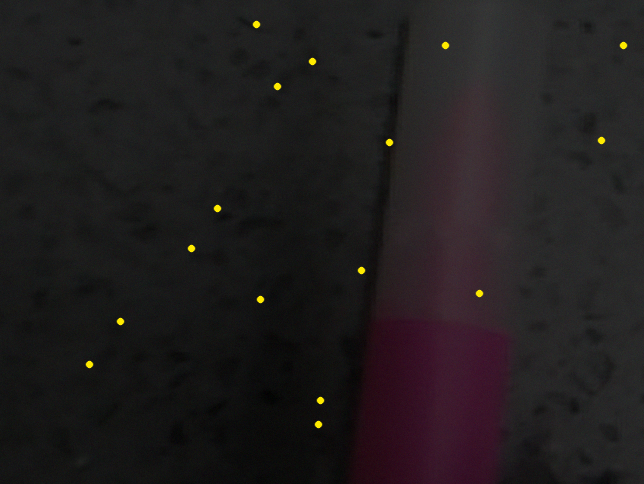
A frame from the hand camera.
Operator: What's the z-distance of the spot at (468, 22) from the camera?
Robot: Depth: 124 mm.
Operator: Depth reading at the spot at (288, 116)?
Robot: The camera is 133 mm from the spot at (288, 116).
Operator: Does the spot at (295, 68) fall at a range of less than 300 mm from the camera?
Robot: Yes.
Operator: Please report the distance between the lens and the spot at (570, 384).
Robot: Looks like 125 mm.
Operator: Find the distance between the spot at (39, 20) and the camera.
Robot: Roughly 139 mm from the viewpoint.
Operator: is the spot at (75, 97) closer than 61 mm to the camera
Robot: No.
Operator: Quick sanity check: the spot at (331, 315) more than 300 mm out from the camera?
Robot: No.
